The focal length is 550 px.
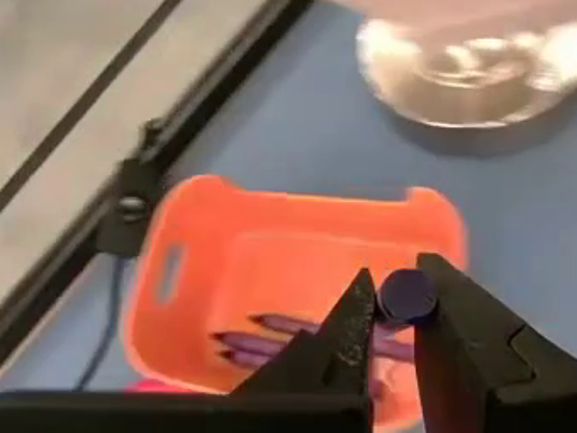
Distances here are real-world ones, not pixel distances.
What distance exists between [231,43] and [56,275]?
19.5 centimetres

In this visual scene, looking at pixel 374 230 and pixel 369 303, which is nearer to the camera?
pixel 369 303

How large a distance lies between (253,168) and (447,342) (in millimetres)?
287

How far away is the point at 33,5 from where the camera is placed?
6.560 ft

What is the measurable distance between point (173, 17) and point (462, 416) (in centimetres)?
174.3

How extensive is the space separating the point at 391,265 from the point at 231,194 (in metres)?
0.093

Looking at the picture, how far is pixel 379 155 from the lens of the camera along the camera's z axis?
0.320 m

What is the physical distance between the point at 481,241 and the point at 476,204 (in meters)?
0.021

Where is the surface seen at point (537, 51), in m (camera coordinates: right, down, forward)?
(0.125, -0.082, 0.264)

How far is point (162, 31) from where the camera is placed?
1.647 m

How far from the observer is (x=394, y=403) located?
0.795ft

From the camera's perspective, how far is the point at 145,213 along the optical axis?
1.141 ft

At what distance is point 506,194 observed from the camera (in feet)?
0.926

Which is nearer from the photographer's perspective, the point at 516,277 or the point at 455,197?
the point at 516,277

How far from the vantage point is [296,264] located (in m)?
0.313

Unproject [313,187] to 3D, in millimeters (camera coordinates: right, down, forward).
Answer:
(15, -17, 330)

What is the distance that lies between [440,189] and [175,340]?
16.3cm

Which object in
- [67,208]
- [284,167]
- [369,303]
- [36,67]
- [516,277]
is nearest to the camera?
[369,303]

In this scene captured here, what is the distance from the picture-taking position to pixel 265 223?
31.7 cm

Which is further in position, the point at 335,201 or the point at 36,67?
the point at 36,67

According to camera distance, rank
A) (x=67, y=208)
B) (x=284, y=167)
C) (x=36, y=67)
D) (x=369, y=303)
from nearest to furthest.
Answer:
(x=369, y=303)
(x=284, y=167)
(x=67, y=208)
(x=36, y=67)

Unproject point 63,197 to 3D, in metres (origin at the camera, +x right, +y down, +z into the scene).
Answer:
(-0.622, -0.053, 1.558)

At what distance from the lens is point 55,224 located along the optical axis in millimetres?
1530
